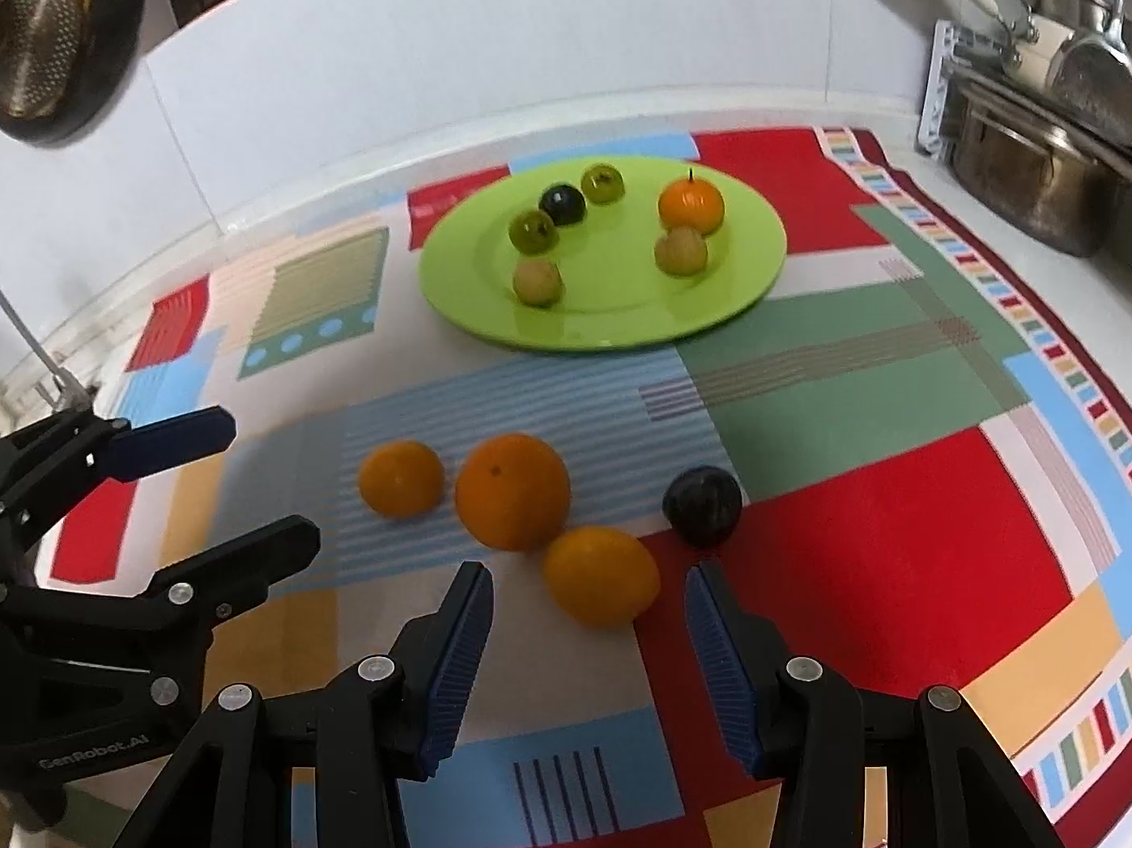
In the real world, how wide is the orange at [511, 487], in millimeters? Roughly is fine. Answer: 40 mm
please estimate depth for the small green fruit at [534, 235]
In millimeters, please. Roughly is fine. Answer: 279 mm
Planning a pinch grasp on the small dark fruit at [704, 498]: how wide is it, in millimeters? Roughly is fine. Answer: 27 mm
